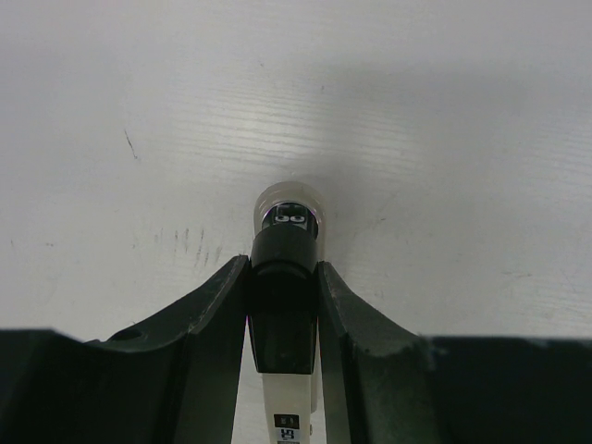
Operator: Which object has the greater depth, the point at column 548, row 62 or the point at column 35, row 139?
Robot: the point at column 35, row 139
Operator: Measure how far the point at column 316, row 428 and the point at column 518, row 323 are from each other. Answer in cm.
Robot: 14.5 centimetres
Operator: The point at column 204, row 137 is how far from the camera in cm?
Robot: 20.3 centimetres
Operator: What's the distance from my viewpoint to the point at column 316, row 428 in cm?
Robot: 24.3 centimetres
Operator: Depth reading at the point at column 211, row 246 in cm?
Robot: 21.9 centimetres
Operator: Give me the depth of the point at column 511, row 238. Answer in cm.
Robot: 19.9 centimetres
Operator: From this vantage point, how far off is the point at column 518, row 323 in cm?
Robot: 21.1 centimetres
